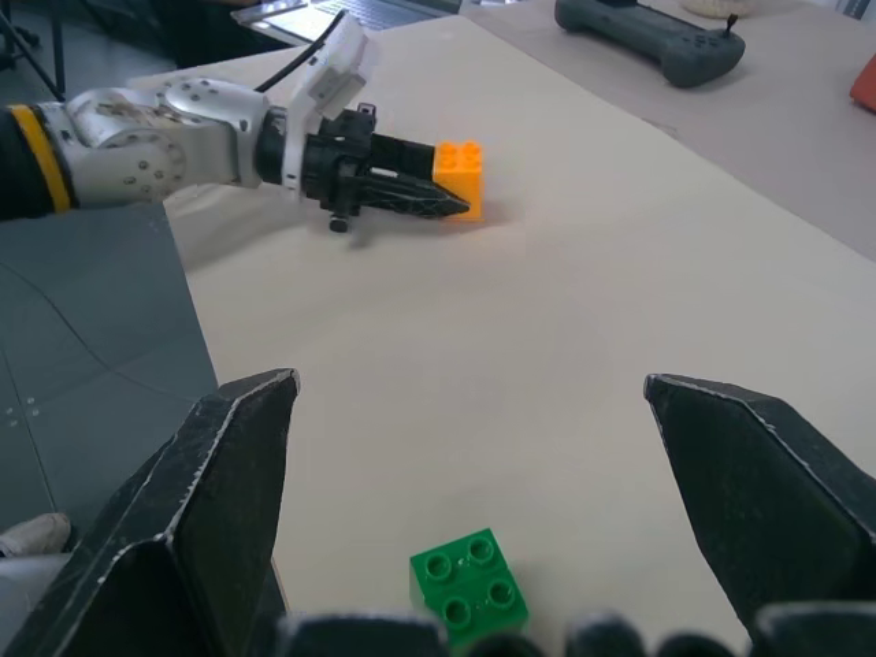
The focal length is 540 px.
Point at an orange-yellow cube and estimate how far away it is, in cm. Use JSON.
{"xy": [455, 170], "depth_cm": 35.6}
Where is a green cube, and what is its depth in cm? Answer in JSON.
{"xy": [463, 582], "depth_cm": 18.1}
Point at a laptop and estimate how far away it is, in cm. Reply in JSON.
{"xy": [284, 26], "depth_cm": 90.9}
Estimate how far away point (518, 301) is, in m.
0.317
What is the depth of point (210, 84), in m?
0.339
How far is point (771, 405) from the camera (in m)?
0.075
